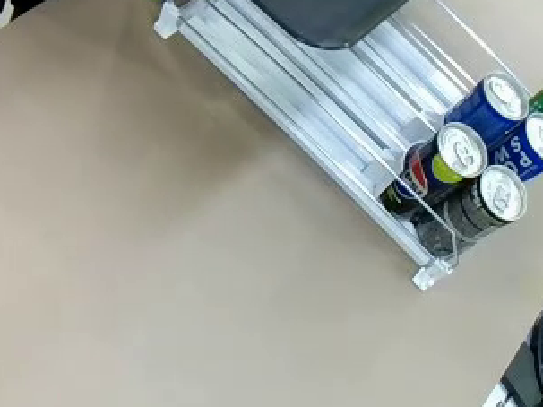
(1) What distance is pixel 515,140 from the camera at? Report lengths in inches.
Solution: 22.8 inches.
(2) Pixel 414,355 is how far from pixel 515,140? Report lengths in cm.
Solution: 22.5 centimetres.
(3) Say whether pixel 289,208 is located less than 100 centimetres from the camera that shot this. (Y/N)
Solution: Y.
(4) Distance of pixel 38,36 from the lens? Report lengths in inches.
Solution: 23.3 inches.
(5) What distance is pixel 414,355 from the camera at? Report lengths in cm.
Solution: 59.8 centimetres.
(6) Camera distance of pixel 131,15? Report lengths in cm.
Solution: 63.7 centimetres.
